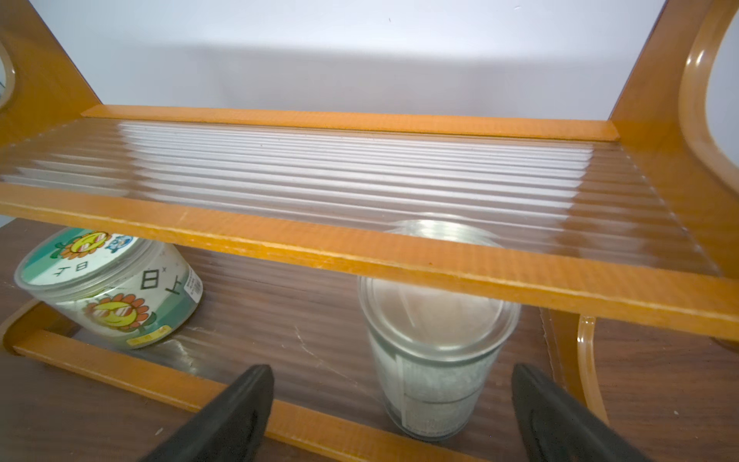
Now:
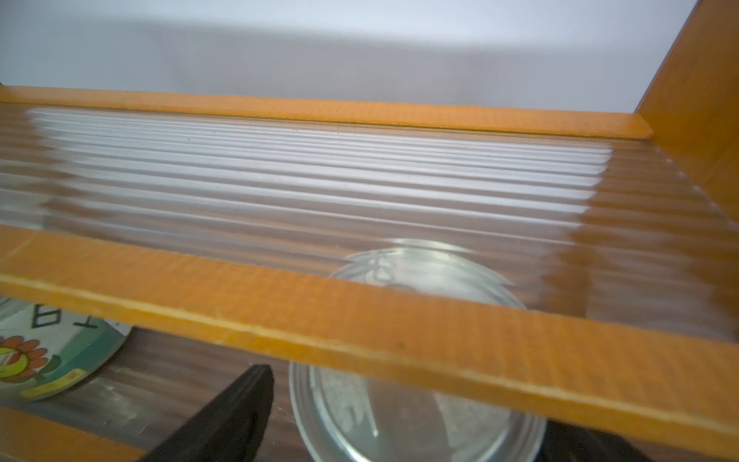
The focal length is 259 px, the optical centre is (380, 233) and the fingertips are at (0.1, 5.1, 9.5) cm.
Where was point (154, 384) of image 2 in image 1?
[221, 340]
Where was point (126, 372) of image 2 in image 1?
[200, 330]
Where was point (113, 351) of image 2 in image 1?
[188, 315]
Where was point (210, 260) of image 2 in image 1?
[305, 223]
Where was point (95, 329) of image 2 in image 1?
[178, 295]
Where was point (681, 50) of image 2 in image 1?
[634, 73]
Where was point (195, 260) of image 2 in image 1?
[296, 222]
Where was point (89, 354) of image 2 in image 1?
[173, 315]
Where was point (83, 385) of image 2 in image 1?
[168, 340]
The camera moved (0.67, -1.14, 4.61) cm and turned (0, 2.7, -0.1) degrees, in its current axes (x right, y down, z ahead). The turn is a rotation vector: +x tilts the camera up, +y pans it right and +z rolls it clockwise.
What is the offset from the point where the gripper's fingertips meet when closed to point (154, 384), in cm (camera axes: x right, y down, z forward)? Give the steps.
Match in image 1: (221, 340)
Lens distortion: small
Corrected for the turn = (221, 340) rotated by (0, -2.7, 0.1) degrees = (203, 343)
Disparity in x = 203 − 154 = 49 px
Pixels from centre = 203 − 380 = -177 px
Depth = (focal length × move right − pixels from centre × move ahead) ÷ disparity = (259 × 0.67 − (-177) × 4.61) ÷ 49 = (173.53 − (-815.97)) ÷ 49 = 989.5 ÷ 49 = 20.2 cm
Right of the camera ≈ -17.8 cm
Down from the camera ≈ 11.0 cm
Offset = (right, down, depth) − fingertips = (-17.8, 11.0, 20.2) − (0.1, 5.1, 9.5) = (-17.9, 5.9, 10.7) cm
Between the fingers? no
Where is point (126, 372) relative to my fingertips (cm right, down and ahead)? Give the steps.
Match in image 1: (200, 330)
Lens distortion: small
Corrected for the turn = (200, 330) rotated by (0, -2.7, 0.1) degrees = (181, 333)
Disparity in x = 181 − 126 = 55 px
Pixels from centre = 181 − 380 = -199 px
Depth = (focal length × move right − pixels from centre × move ahead) ÷ disparity = (259 × 0.67 − (-199) × 4.61) ÷ 55 = (173.53 − (-917.39)) ÷ 55 = 1090.92 ÷ 55 = 19.8 cm
Right of the camera ≈ -19.6 cm
Down from the camera ≈ 9.9 cm
Offset = (right, down, depth) − fingertips = (-19.6, 9.9, 19.8) − (0.1, 5.1, 9.5) = (-19.7, 4.8, 10.3) cm
Between the fingers? no
